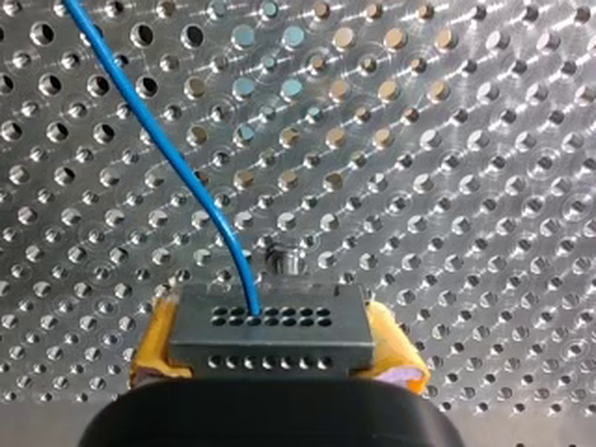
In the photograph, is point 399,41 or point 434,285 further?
point 434,285

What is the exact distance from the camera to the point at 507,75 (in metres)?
0.237

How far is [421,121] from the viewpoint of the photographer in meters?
0.244

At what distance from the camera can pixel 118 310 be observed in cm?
28.1

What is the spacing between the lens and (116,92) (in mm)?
234

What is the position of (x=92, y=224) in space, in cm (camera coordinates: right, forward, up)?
(-9.7, 25.9, 0.0)

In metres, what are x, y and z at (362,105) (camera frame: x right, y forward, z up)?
(0.027, 0.240, 0.050)

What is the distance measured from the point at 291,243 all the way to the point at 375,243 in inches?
1.56

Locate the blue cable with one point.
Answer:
[172,161]

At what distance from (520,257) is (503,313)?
3.4 centimetres

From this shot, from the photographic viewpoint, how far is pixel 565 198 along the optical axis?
262mm

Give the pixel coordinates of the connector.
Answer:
[272, 323]

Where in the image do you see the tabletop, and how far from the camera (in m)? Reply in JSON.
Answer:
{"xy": [472, 140], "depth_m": 0.249}

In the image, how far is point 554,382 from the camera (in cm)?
30.9

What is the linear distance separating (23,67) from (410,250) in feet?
0.620

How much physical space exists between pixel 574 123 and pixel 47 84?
0.223m

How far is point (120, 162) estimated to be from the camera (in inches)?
9.72

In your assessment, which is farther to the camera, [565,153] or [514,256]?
[514,256]

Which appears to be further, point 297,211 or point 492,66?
point 297,211

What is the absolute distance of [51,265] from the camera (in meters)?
0.268
